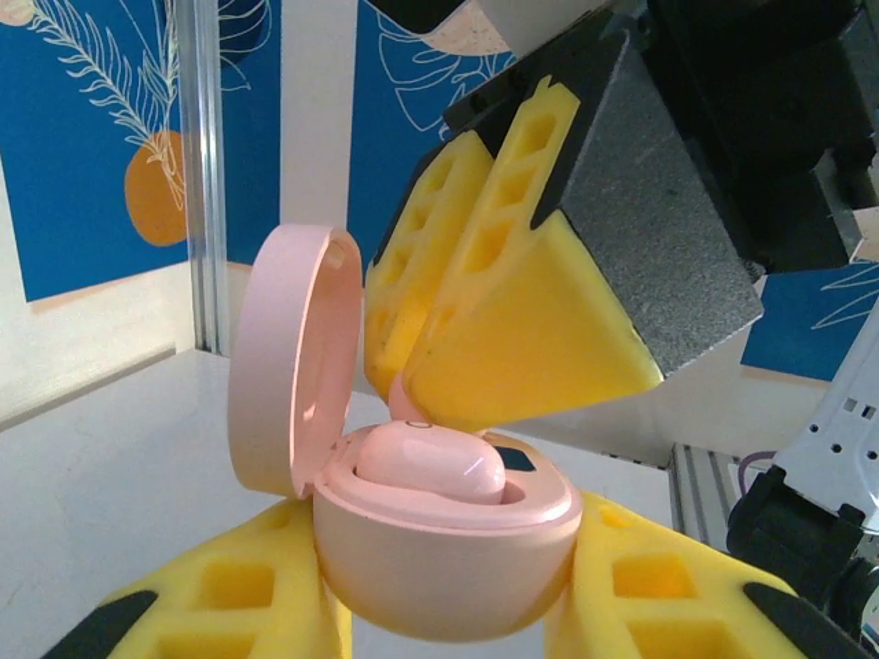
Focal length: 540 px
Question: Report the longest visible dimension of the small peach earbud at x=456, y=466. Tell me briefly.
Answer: Approximately 0.020 m.

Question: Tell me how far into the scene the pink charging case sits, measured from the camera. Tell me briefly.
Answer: Roughly 0.062 m from the viewpoint.

